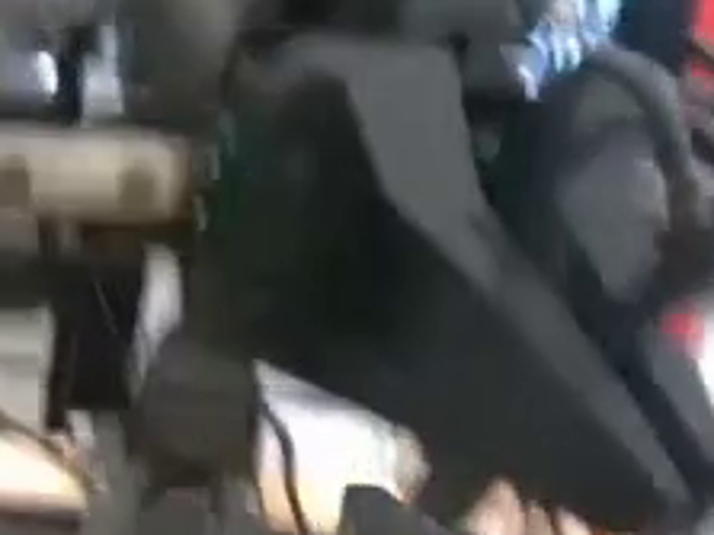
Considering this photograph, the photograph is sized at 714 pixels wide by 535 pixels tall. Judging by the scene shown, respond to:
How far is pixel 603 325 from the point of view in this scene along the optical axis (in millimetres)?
146

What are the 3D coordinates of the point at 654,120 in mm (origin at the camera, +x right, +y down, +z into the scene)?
(48, -24, 184)

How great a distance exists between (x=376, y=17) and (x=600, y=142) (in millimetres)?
43

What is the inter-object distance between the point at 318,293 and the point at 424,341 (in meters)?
0.021

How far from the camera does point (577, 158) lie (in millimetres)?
169

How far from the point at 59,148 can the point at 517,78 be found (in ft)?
0.250

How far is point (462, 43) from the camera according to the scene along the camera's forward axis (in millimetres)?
188

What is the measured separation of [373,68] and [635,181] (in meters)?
0.048

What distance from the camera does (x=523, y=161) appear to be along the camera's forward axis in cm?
17.0

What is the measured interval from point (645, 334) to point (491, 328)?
20mm

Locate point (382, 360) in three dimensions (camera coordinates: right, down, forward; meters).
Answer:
(0.003, 0.014, 0.155)

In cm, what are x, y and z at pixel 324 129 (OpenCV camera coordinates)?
(-0.5, -2.0, 15.6)

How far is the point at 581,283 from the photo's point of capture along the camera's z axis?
152 mm

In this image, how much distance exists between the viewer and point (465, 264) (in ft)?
0.472

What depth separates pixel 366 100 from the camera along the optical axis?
0.154 metres

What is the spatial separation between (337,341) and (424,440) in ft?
0.068

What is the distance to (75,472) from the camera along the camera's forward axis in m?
0.726

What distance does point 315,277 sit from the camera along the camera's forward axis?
162 mm
